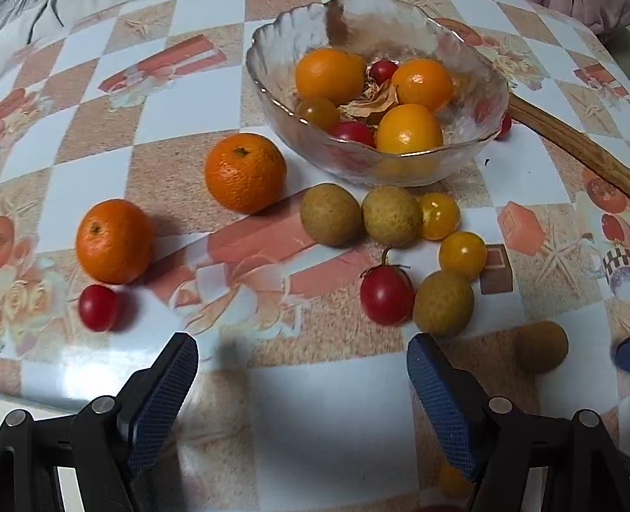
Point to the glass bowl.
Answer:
(471,88)

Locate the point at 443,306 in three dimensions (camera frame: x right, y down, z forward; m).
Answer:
(0.049, 0.019, 0.118)

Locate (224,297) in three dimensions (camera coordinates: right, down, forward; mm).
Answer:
(-39, 18, 141)

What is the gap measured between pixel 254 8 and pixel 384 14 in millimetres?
127

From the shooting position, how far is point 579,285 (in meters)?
0.144

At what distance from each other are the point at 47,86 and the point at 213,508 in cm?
34.3

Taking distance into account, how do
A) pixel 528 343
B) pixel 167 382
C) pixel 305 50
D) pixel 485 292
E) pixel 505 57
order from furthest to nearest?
pixel 505 57, pixel 305 50, pixel 485 292, pixel 528 343, pixel 167 382

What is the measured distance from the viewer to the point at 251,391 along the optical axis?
0.126 meters

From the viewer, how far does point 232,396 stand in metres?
0.125

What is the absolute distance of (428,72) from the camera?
0.490ft

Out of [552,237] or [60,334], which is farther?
[552,237]

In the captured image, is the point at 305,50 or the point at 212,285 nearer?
the point at 212,285

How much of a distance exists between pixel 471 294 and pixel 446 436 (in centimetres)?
6.2

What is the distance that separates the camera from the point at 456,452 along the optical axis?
70 millimetres

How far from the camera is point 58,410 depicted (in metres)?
0.113

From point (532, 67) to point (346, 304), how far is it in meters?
0.268

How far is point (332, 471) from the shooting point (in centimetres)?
11.4

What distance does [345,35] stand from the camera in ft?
0.602
